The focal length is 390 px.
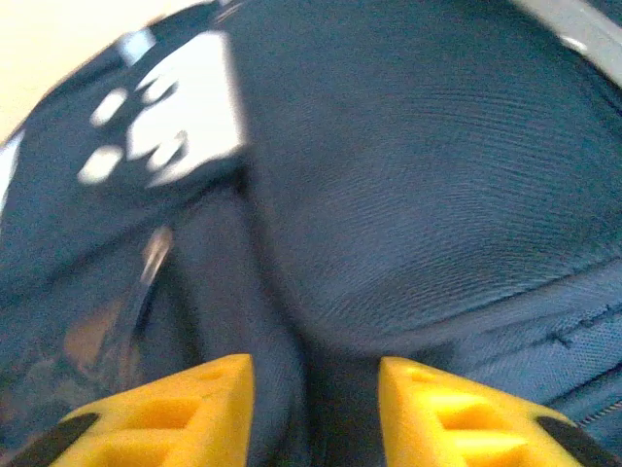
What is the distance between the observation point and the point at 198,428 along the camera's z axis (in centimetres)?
6.1

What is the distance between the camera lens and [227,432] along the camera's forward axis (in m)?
0.07

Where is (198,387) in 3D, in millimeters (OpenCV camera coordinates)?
(-21, 29, 74)

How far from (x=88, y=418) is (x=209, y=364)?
0.084ft

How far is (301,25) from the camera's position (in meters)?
0.19

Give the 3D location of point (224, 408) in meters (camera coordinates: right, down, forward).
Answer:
(-0.015, 0.031, 0.068)

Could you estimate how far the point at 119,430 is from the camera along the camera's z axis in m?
0.06

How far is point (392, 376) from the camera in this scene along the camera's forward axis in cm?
8.4

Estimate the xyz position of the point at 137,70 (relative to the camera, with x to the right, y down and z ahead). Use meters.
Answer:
(-0.107, -0.103, 0.238)

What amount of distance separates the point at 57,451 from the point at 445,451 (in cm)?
5.6

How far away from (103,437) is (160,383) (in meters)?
0.02

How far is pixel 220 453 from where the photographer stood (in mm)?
65

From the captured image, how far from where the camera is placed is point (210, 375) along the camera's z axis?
81 millimetres

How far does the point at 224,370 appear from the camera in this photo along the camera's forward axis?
0.08 metres

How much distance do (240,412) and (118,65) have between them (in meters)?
0.25

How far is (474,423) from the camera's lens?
7.3cm
